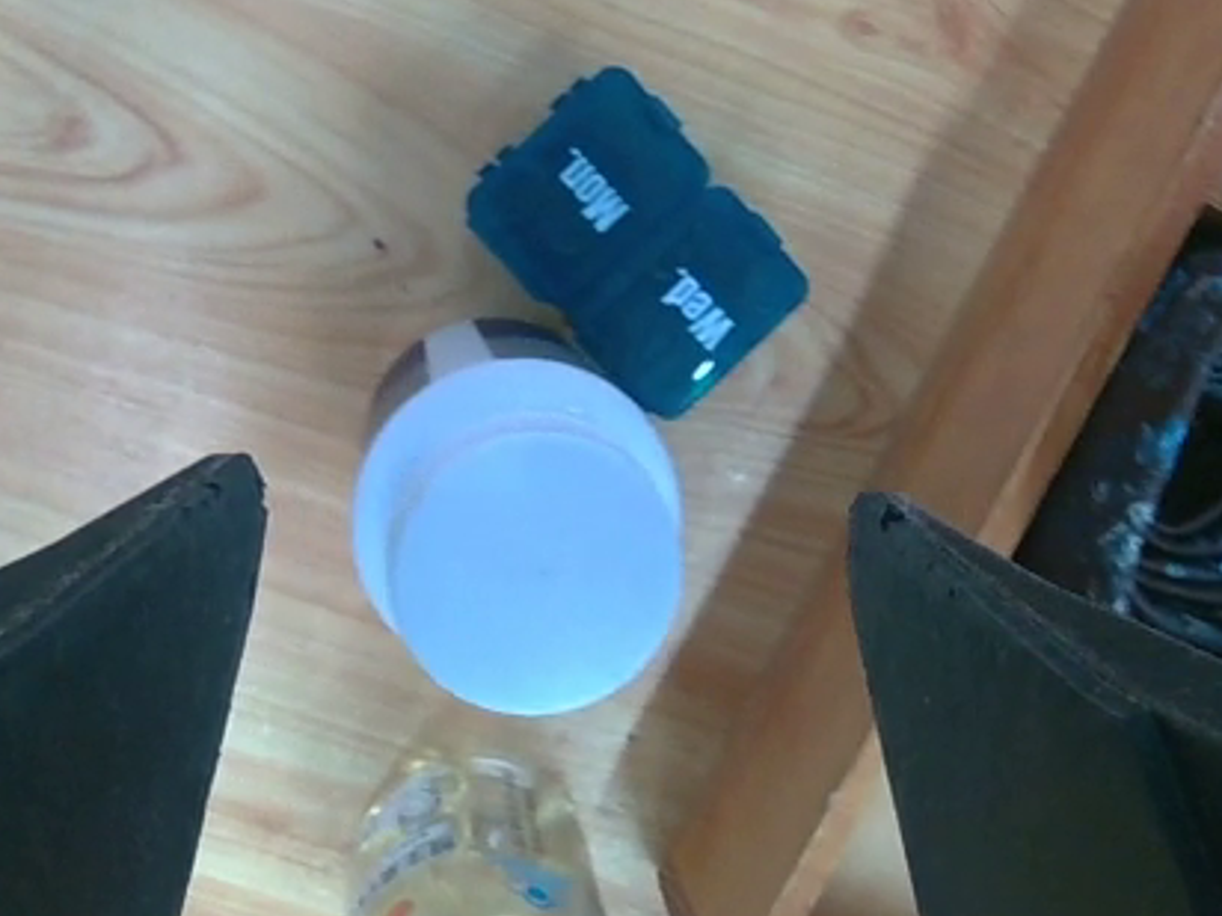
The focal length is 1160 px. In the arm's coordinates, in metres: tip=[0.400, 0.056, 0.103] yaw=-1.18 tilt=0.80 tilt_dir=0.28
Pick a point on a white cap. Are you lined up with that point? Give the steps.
White cap: pixel (514, 496)
Where the gripper would land, going straight down: (537, 504)
Error right in the image ≈ -0.003 m
Error up in the image ≈ 0.000 m
Image right, in the arm's axes = (cos(yaw), sin(yaw)) = (cos(-1.18), sin(-1.18)) = (0.381, -0.925)
Image up, in the arm's axes = (-sin(yaw), cos(yaw)) = (0.925, 0.381)
Move = error right × image right + error up × image up = -0.003 × (0.381, -0.925) + 0.000 × (0.925, 0.381) = (-0.001, 0.003) m
New position = tip + move = (0.400, 0.056) + (-0.001, 0.003) = (0.399, 0.059) m
Length of the move = √((-0.001)² + 0.003²) = 0.003 m
Lined up (within 0.02 m)? 0.003 < 0.02, so yes
